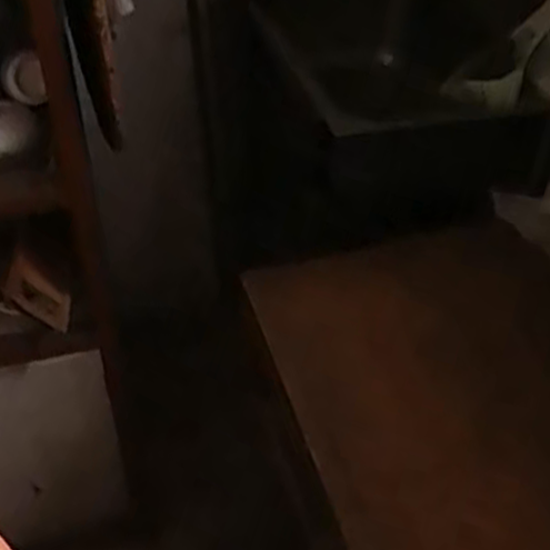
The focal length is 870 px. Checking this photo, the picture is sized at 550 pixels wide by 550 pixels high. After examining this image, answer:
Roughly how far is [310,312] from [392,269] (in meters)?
0.151

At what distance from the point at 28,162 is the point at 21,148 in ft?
0.060

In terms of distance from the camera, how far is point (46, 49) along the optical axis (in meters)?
0.882

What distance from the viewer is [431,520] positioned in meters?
0.785

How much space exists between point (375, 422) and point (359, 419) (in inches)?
0.60

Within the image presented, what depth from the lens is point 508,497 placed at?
0.812 meters

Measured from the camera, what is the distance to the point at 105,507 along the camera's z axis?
1432 mm

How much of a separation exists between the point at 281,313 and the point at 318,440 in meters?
0.176

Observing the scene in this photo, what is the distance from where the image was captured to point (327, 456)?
0.831 meters

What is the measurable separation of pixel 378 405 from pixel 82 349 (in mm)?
470

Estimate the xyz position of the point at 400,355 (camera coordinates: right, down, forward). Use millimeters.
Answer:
(132, 85, 929)

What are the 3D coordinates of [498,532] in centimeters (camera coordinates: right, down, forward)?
(19.7, 22.9, 78.1)

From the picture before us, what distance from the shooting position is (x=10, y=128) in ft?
3.289

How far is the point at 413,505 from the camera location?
0.797 metres

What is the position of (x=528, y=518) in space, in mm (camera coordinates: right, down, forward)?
(227, 219, 794)

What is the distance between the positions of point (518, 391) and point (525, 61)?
519 mm

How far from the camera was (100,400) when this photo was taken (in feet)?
4.239

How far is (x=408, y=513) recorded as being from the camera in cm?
79.1
